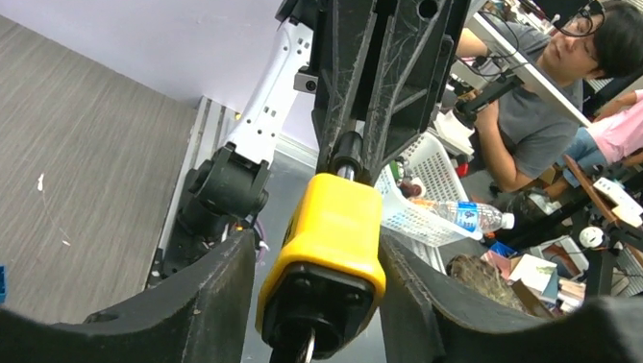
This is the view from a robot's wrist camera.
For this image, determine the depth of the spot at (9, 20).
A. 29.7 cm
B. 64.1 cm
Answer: B.
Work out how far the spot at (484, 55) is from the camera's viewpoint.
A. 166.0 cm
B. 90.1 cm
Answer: B.
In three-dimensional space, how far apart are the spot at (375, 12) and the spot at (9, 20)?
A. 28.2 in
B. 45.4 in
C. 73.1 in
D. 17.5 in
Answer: A.
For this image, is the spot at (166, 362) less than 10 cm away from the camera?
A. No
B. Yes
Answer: B.
